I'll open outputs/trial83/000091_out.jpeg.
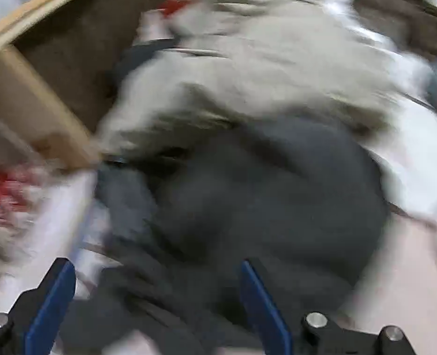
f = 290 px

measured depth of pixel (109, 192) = 39.5 cm
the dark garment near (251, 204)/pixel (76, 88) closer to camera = the dark garment near (251, 204)
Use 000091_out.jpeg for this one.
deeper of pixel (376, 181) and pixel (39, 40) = pixel (39, 40)
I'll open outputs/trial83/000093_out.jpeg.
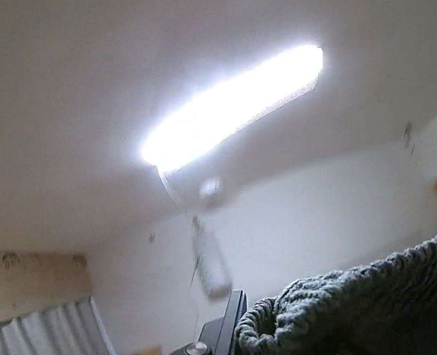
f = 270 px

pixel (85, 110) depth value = 46.4 cm
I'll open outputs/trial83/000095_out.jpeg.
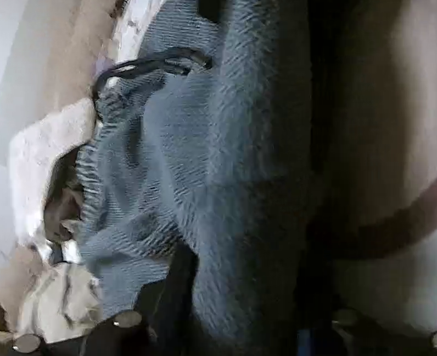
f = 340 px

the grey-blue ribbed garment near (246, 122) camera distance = 8.6 cm
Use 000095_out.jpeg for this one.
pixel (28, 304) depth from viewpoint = 66.0 cm
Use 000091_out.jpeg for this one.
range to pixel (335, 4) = 52.1 cm
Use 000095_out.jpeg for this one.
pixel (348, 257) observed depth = 10.2 cm
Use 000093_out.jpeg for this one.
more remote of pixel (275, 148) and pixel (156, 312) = pixel (156, 312)
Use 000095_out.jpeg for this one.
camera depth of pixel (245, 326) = 7.9 cm
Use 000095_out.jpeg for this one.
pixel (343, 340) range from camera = 7.0 cm
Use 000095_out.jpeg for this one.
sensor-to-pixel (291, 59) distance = 8.8 cm
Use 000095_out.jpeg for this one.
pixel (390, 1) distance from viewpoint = 9.4 cm
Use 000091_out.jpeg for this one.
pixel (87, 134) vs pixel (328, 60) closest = pixel (328, 60)
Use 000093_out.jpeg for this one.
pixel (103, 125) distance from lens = 53.3 cm
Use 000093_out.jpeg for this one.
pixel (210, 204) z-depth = 139.9 cm
